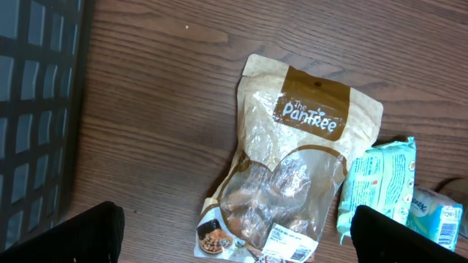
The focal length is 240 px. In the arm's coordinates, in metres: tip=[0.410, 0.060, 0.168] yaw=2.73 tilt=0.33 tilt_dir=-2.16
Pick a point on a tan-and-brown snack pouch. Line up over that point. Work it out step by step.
Tan-and-brown snack pouch: pixel (309, 119)
Spot straight below the gripper: (224, 141)
Gap right in the image ≈ 0.083 m
Gap up in the image ≈ 0.028 m
Image right, in the arm's axes = (cos(yaw), sin(yaw)) = (cos(2.73), sin(2.73)) = (-0.916, 0.400)
Image up, in the arm's axes = (-sin(yaw), cos(yaw)) = (-0.400, -0.916)
Move = gap right × image right + gap up × image up = 0.083 × (-0.916, 0.400) + 0.028 × (-0.400, -0.916) = (-0.087, 0.008) m
New position = tip + move = (0.410, 0.060) + (-0.087, 0.008) = (0.323, 0.068) m
Length of the move = √((-0.087)² + 0.008²) = 0.087 m
Lined up before moving (within 0.02 m)? 0.087 ≥ 0.02, so no
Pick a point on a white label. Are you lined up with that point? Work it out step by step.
White label: pixel (291, 247)
Spot straight below the gripper: (224, 141)
Gap right in the image ≈ 0.070 m
Gap up in the image ≈ -0.106 m
Image right, in the arm's axes = (cos(yaw), sin(yaw)) = (cos(2.73), sin(2.73)) = (-0.916, 0.400)
Image up, in the arm's axes = (-sin(yaw), cos(yaw)) = (-0.400, -0.916)
Move = gap right × image right + gap up × image up = 0.070 × (-0.916, 0.400) + (-0.106) × (-0.400, -0.916) = (-0.022, 0.125) m
New position = tip + move = (0.410, 0.060) + (-0.022, 0.125) = (0.388, 0.185) m
Length of the move = √((-0.022)² + 0.125²) = 0.127 m
Lined up (within 0.02 m)? 0.127 ≥ 0.02, so no
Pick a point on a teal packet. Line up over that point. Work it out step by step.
Teal packet: pixel (379, 181)
Spot straight below the gripper: (224, 141)
Gap right in the image ≈ 0.167 m
Gap up in the image ≈ -0.040 m
Image right, in the arm's axes = (cos(yaw), sin(yaw)) = (cos(2.73), sin(2.73)) = (-0.916, 0.400)
Image up, in the arm's axes = (-sin(yaw), cos(yaw)) = (-0.400, -0.916)
Move = gap right × image right + gap up × image up = 0.167 × (-0.916, 0.400) + (-0.040) × (-0.400, -0.916) = (-0.137, 0.103) m
New position = tip + move = (0.410, 0.060) + (-0.137, 0.103) = (0.273, 0.163) m
Length of the move = √((-0.137)² + 0.103²) = 0.171 m
Lined up before moving (within 0.02 m)? 0.171 ≥ 0.02, so no
